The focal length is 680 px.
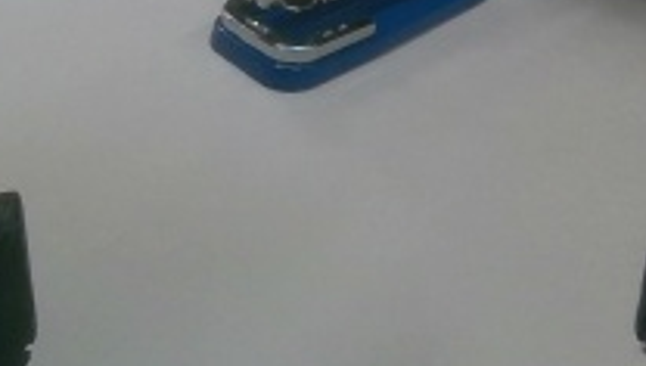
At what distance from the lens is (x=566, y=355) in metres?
0.185

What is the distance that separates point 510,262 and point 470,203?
0.085 ft

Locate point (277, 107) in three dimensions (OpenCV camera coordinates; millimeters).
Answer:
(-18, -29, 255)

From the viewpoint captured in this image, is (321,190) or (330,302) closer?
(330,302)

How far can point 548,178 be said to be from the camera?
23.7 centimetres

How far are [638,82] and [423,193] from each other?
122 mm

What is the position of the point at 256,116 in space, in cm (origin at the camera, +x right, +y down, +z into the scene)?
(-2.5, -2.5, 24.9)

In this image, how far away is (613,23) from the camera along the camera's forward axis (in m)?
0.323

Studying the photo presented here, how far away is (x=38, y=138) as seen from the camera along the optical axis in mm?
231

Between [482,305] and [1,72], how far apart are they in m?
0.201

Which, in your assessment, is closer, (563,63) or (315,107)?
(315,107)

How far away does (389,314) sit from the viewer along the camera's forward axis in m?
0.189

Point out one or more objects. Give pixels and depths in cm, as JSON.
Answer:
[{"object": "stapler", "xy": [368, 4], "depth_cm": 28.9}]

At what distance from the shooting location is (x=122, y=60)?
0.271 metres

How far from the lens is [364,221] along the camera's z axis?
0.704ft

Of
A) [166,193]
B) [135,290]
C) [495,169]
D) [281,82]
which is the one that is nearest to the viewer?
[135,290]

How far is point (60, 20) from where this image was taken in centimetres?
29.1

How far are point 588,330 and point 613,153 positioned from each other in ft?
0.277
